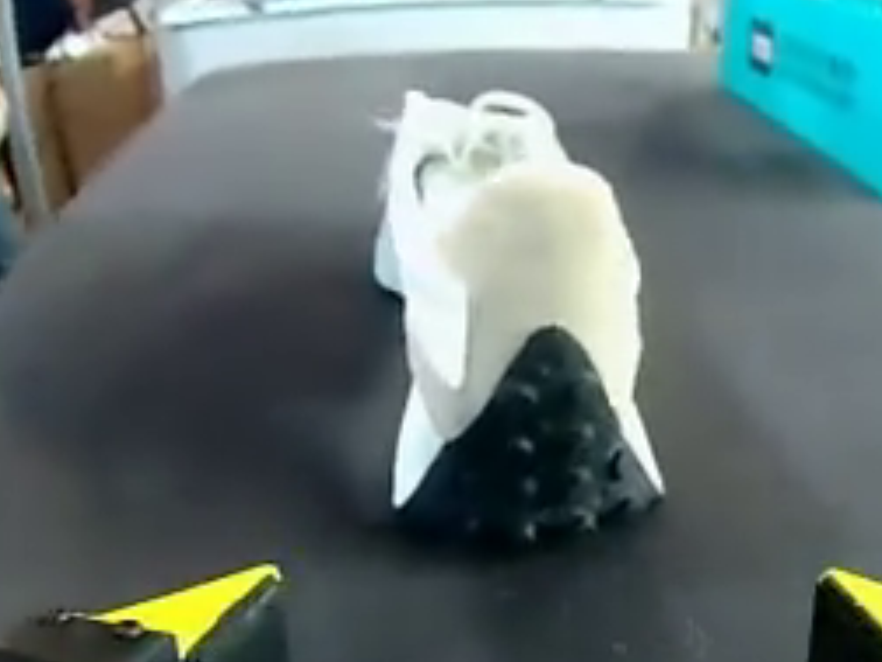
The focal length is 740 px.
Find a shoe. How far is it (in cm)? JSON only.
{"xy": [505, 250], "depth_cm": 19.7}
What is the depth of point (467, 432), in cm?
21.5
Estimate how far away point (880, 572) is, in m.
0.229
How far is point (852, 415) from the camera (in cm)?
30.5
